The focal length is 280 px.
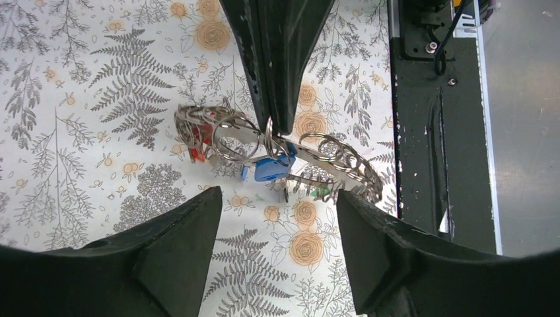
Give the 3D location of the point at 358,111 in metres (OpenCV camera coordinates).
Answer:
(0.099, -0.064, 0.363)

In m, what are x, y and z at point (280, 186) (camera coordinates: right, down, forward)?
(-0.001, 0.030, 0.341)

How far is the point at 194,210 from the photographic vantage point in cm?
10.8

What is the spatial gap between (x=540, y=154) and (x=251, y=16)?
45.2cm

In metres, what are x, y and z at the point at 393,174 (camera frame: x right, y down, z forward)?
(0.140, 0.016, 0.355)

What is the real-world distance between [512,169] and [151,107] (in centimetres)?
46.5

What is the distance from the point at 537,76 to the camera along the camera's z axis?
0.389 meters

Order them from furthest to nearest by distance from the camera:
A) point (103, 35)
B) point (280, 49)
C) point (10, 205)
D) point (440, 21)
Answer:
point (440, 21), point (103, 35), point (10, 205), point (280, 49)

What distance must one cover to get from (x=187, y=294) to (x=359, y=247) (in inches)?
2.55

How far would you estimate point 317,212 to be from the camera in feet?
1.118

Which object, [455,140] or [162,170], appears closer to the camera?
[162,170]

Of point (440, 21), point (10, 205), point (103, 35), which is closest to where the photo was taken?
point (10, 205)

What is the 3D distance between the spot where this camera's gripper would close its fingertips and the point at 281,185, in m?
0.192

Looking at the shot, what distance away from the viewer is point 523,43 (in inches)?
15.56

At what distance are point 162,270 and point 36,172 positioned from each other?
0.347 m

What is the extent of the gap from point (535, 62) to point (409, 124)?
212mm

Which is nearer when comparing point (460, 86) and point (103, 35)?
point (103, 35)

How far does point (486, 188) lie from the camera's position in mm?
359

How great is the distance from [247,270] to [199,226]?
9.18 inches

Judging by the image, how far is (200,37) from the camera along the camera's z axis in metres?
0.361

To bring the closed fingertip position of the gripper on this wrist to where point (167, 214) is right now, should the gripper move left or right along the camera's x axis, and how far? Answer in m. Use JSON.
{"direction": "left", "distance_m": 0.040}

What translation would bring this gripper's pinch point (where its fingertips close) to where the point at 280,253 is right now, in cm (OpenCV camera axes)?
(0.1, 8.9, 18.1)

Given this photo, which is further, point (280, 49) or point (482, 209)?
point (482, 209)

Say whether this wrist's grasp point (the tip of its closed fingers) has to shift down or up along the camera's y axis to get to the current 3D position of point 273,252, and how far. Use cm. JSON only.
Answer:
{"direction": "down", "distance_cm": 8.7}

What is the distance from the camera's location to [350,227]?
0.395ft

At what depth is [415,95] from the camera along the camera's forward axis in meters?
0.371

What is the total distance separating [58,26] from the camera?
0.348m
